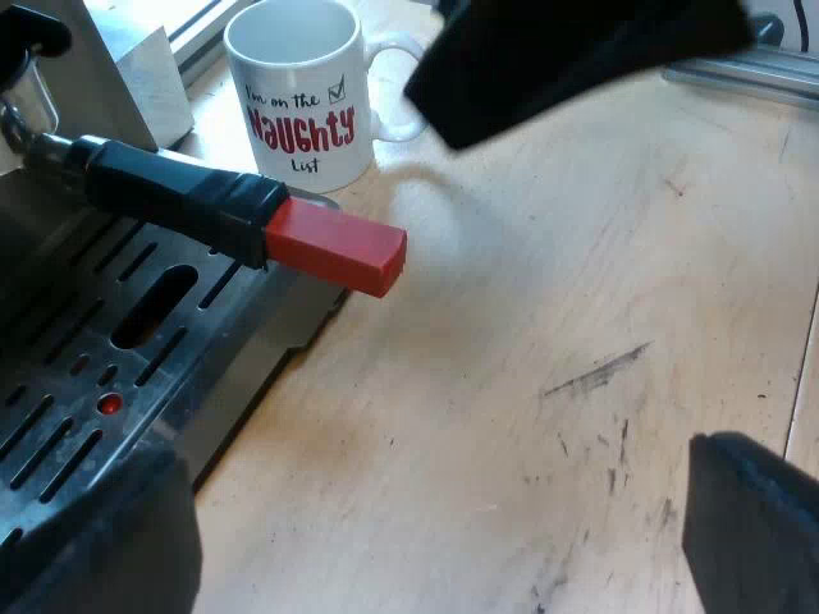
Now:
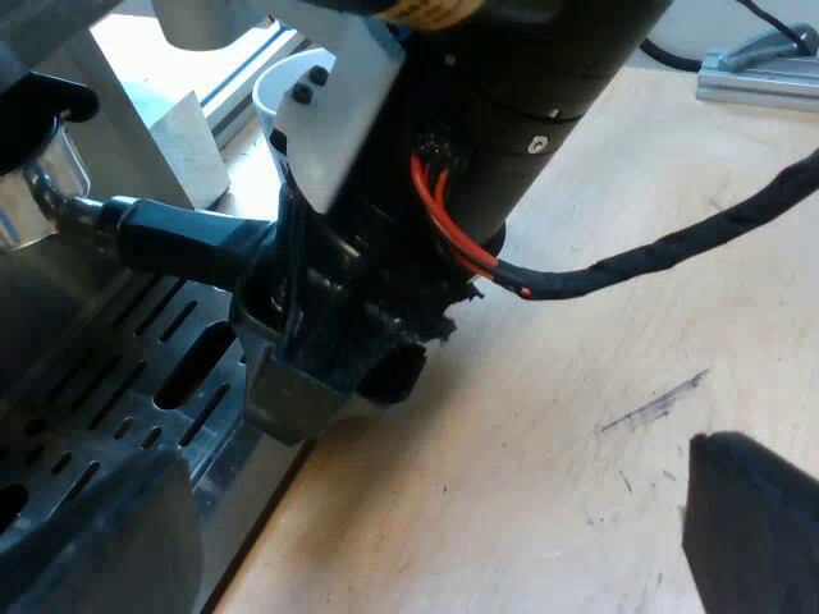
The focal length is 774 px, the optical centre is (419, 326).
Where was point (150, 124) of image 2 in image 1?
[117, 58]
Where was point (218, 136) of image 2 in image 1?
[184, 73]
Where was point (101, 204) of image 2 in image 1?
[70, 142]
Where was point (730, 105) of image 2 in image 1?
[693, 87]
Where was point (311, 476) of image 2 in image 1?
[263, 421]
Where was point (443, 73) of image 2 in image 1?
moved
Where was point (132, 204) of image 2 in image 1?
[101, 144]
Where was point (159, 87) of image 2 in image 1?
[124, 17]
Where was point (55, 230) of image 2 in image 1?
[22, 165]
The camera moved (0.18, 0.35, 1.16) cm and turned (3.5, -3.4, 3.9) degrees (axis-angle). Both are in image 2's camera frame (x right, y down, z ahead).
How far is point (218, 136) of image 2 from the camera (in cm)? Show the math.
Match in image 1: (184, 73)
Lens distortion: small
Corrected for the turn = (184, 73) rotated by (-3.5, 3.4, -3.9) degrees = (222, 142)
Disparity in y = 142 - 136 = 6 px, too small to triangulate
Estimated depth: about 59.5 cm
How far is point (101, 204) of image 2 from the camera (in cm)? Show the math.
Match in image 1: (70, 142)
Lens distortion: small
Corrected for the turn = (70, 142) rotated by (-3.5, 3.4, -3.9) degrees = (118, 217)
Disparity in x = 118 - 101 = 17 px
Pixels from centre = 118 - 419 = -301 px
Depth = (focal length * move right - pixels from centre * move ahead) / disparity = (774 * 0.18 - (-301) * 1.16) / 17 = (139.32 - (-349.16)) / 17 = 488.48 / 17 = 28.7 cm
